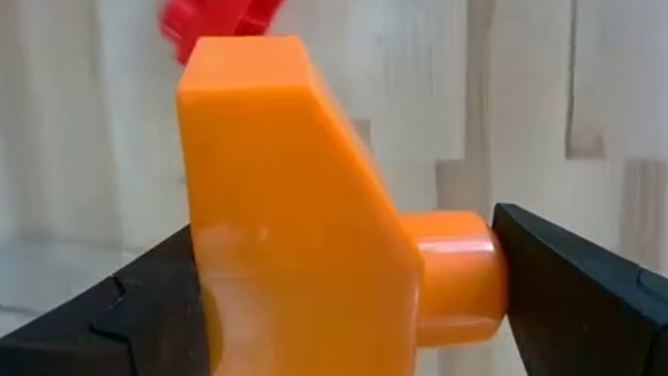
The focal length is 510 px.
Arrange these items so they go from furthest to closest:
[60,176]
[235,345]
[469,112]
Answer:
[60,176], [469,112], [235,345]

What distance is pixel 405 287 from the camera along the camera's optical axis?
0.09m

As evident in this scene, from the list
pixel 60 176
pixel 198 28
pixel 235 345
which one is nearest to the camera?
pixel 235 345

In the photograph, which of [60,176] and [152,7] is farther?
[60,176]

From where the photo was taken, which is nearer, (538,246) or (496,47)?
(538,246)

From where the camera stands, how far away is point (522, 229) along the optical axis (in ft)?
0.31

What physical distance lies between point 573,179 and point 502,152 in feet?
0.11

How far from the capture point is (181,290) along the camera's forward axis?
0.248 feet

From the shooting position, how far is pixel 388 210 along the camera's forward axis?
0.08 meters

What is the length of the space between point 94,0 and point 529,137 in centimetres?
22.0

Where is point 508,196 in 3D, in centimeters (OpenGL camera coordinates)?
(8.1, -0.4, -24.0)

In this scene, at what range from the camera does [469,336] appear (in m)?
0.10

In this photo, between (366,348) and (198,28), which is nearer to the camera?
(366,348)

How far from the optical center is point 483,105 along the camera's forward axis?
232 mm

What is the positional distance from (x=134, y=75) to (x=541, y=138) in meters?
0.20

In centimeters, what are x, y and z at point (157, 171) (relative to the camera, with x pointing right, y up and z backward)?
(-9.2, 0.9, -26.5)

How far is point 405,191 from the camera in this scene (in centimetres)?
24.7

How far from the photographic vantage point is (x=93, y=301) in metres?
0.07

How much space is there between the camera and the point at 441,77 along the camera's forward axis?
0.760 feet

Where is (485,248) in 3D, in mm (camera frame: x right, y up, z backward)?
(28, -11, -96)

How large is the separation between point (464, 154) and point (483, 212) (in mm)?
29

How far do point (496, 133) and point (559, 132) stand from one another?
0.03 metres

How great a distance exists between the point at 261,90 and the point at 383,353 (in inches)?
1.99
